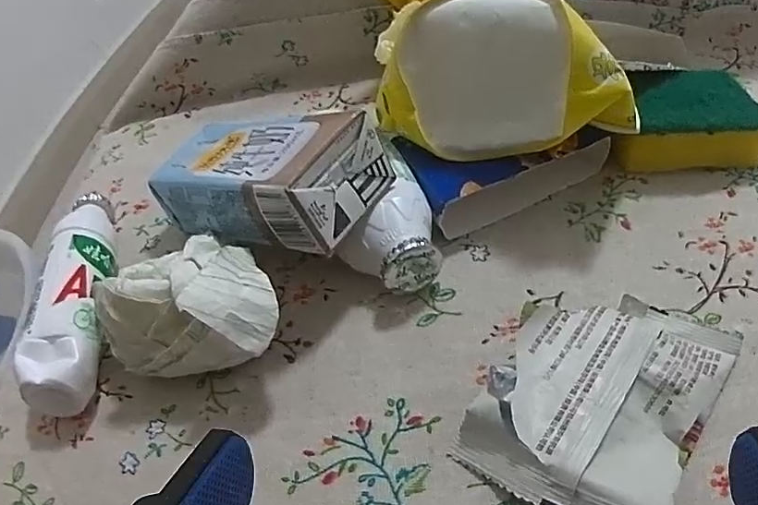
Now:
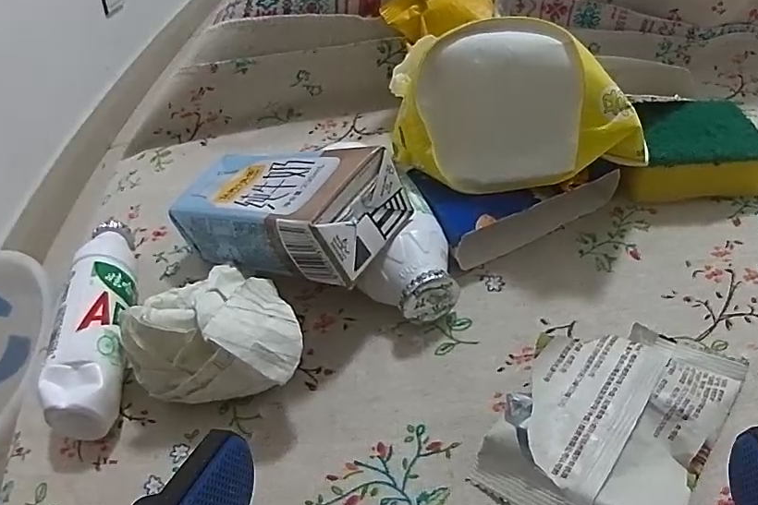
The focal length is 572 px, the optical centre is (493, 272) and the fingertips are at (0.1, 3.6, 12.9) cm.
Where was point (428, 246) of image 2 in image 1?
[410, 214]
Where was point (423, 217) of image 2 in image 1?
[406, 184]
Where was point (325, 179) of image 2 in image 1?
[304, 144]
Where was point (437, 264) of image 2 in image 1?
[420, 232]
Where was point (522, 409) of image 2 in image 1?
[506, 382]
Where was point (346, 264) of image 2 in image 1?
[324, 231]
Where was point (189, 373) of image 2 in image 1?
[164, 345]
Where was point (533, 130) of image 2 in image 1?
[519, 95]
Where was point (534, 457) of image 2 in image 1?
[518, 432]
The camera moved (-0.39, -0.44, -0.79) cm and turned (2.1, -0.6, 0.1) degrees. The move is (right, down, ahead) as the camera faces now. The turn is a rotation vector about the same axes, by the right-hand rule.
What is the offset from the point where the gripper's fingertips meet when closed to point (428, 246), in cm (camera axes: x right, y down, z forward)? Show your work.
Same point in image 1: (410, 214)
Lens distortion: small
Corrected for the turn = (410, 214) rotated by (-2.1, 0.6, -0.1) degrees = (416, 235)
Shift in x = 416 − 428 = -12 px
Pixels from centre = 416 − 493 = -77 px
Depth = (focal length × move right − pixels from centre × move ahead) ÷ shift = (572 × (-0.39) − (-77) × (-0.79)) ÷ (-12) = (-223.08 − 60.83) ÷ (-12) = -283.91 ÷ (-12) = 23.7 cm
Right of the camera = (x − centre x) × depth ÷ focal length = (428 − 493) × 23.7 ÷ 572 = -2.7 cm
Down from the camera = (y − centre y) × depth ÷ focal length = (246 − 272) × 23.7 ÷ 572 = -1.1 cm
From the fingertips = (right, down, depth) − fingertips = (-2.7, -1.1, 23.7) − (0.1, 3.6, 12.9) = (-2.8, -4.7, 10.8) cm
Would closing now pinch that exact spot? no
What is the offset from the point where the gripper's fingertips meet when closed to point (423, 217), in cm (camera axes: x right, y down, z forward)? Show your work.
Same point in image 1: (406, 184)
Lens distortion: too large to triangulate
Depth ≈ 23.9 cm
Right of the camera = (x − centre x) × depth ÷ focal length = (423 − 493) × 23.9 ÷ 572 = -2.9 cm
Down from the camera = (y − centre y) × depth ÷ focal length = (217 − 272) × 23.9 ÷ 572 = -2.3 cm
From the fingertips = (right, down, depth) − fingertips = (-2.9, -2.3, 23.9) − (0.1, 3.6, 12.9) = (-3.0, -5.9, 11.0) cm
Would closing now pinch that exact spot? no
